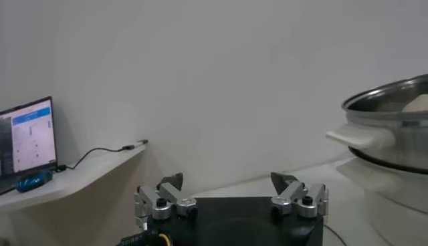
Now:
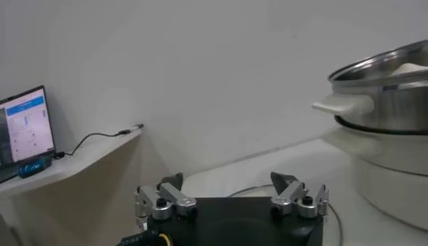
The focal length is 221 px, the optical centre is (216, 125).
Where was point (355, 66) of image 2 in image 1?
[370, 93]
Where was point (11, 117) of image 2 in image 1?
[16, 126]
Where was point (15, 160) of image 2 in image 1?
[15, 170]
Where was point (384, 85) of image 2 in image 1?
[404, 121]
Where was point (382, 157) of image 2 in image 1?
[403, 195]
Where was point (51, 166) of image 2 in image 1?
[52, 180]
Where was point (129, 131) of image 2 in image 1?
[133, 146]
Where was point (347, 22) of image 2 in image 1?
[358, 47]
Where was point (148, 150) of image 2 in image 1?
[151, 167]
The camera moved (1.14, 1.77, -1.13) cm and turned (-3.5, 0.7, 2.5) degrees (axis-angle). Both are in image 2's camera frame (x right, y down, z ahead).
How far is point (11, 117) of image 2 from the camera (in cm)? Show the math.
In image 1: (16, 126)
Lens distortion: small
With the camera's turn undone = (16, 126) rotated by (3.5, -0.7, -2.5) degrees = (11, 121)
Parallax in y = 121 - 117 = 4 px, too small to triangulate
Estimated depth ~ 75.9 cm
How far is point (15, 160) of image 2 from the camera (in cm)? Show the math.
In image 1: (15, 170)
Lens distortion: small
With the camera's turn undone = (15, 170) rotated by (3.5, -0.7, -2.5) degrees = (14, 165)
Parallax in y = 165 - 160 = 5 px, too small to triangulate
Estimated depth ~ 74.6 cm
